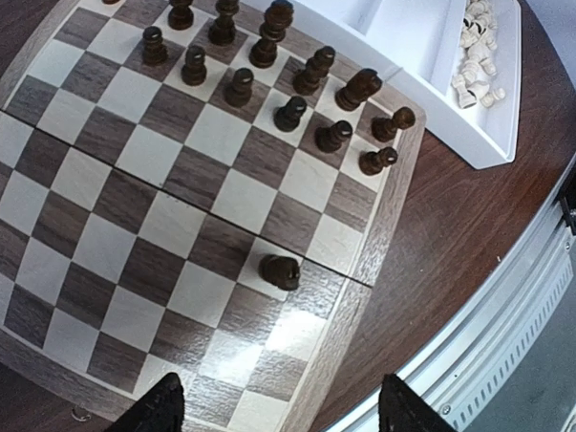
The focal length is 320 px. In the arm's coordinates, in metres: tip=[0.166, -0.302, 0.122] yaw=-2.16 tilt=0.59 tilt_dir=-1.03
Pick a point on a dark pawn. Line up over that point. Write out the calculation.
Dark pawn: pixel (280, 270)
Where the gripper would land: (241, 332)
Offset right in the picture: about 0.014 m
Offset up in the picture: about 0.037 m
Picture right, in the arm's axes = (cos(yaw), sin(yaw)) = (cos(-2.16), sin(-2.16)) = (-0.556, -0.831)
Picture up, in the arm's axes = (-sin(yaw), cos(yaw)) = (0.831, -0.556)
Move = offset right * picture right + offset up * picture up = 0.014 * (-0.556, -0.831) + 0.037 * (0.831, -0.556) = (0.023, -0.032) m
Goal = tip + move = (0.166, -0.302) + (0.023, -0.032) = (0.189, -0.334) m
Length of the move = sqrt(0.023^2 + (-0.032)^2) = 0.039 m
Lined up already (within 0.02 m)? 0.039 >= 0.02, so no
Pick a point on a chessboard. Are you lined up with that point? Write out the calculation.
Chessboard: pixel (131, 199)
Where the gripper would land: (241, 332)
Offset right in the picture: about -0.064 m
Offset up in the picture: about 0.074 m
Picture right, in the arm's axes = (cos(yaw), sin(yaw)) = (cos(-2.16), sin(-2.16)) = (-0.556, -0.831)
Picture up, in the arm's axes = (-sin(yaw), cos(yaw)) = (0.831, -0.556)
Move = offset right * picture right + offset up * picture up = -0.064 * (-0.556, -0.831) + 0.074 * (0.831, -0.556) = (0.097, 0.012) m
Goal = tip + move = (0.166, -0.302) + (0.097, 0.012) = (0.263, -0.290) m
Length of the move = sqrt(0.097^2 + 0.012^2) = 0.098 m
Lined up (within 0.02 m)? 0.098 >= 0.02, so no
